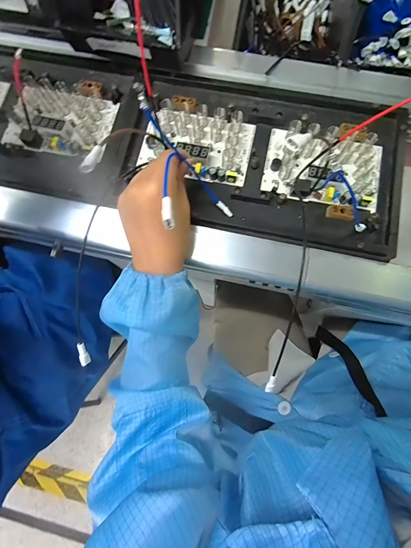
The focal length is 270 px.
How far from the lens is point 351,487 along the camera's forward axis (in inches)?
6.72

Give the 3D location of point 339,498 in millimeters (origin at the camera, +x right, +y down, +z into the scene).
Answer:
(84, 142, 168)

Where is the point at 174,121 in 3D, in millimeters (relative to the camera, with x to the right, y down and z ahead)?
(-39, -193, 336)

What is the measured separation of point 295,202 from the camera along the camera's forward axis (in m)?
0.318

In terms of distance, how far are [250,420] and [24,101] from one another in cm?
54.9

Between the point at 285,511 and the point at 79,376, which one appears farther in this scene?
the point at 79,376

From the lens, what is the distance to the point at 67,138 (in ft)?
1.111

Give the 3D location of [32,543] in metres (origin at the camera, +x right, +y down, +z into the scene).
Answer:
(-0.603, 0.939, 0.926)

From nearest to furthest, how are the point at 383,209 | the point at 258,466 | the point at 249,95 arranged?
the point at 258,466
the point at 383,209
the point at 249,95

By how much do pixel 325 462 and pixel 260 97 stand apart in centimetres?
39.8

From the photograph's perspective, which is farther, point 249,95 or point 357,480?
point 249,95

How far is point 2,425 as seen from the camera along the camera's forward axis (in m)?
0.398

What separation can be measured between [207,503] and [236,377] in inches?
11.50

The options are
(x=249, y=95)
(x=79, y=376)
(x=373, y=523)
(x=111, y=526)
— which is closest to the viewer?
(x=373, y=523)

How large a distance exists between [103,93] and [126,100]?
0.032 metres

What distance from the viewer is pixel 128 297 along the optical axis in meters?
0.257

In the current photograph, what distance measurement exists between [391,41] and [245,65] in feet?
0.682

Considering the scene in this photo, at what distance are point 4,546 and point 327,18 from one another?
5.604ft

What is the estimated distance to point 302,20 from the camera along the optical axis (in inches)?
17.04

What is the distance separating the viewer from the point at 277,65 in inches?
13.58

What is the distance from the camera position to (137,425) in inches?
10.68

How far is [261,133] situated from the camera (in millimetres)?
339

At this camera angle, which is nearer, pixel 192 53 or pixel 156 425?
pixel 156 425
